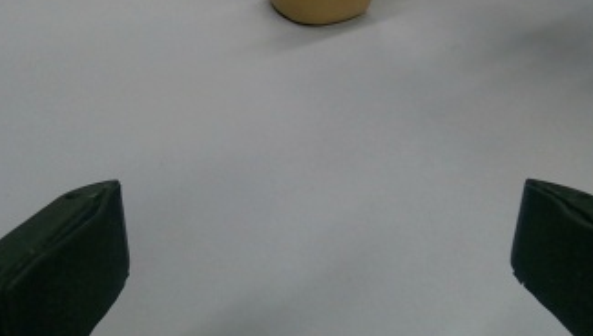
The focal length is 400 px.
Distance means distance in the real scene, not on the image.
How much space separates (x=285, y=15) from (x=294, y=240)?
0.643 feet

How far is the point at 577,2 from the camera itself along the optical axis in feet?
1.291

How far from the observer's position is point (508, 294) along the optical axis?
6.19 inches

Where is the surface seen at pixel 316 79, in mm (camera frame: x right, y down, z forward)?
(12, -55, 247)

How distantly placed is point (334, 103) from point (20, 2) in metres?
0.236

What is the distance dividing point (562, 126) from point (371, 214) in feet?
0.491

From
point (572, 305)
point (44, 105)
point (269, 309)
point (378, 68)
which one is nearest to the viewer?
point (572, 305)

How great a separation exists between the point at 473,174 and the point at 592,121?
4.32 inches

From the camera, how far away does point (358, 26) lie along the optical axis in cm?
30.5

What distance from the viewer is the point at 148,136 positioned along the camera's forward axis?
0.638 feet

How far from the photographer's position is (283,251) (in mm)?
158

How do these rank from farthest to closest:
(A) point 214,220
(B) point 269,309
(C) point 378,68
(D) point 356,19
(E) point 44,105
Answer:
(D) point 356,19 → (C) point 378,68 → (E) point 44,105 → (A) point 214,220 → (B) point 269,309

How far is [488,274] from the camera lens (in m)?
0.163

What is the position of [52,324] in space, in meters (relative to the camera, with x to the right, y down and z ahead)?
(-0.039, 0.025, 0.061)

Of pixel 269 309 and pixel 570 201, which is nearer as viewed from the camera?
pixel 570 201

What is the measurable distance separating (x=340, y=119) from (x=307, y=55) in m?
0.067

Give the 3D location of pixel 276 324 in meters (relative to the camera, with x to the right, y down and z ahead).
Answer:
(-0.007, 0.054, 0.137)

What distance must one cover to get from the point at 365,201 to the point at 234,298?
0.244 feet

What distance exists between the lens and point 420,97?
0.247 metres

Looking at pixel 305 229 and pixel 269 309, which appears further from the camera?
pixel 305 229

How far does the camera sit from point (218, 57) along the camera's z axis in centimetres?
25.2

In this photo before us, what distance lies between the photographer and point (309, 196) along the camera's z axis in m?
0.180

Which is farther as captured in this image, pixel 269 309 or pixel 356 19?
pixel 356 19
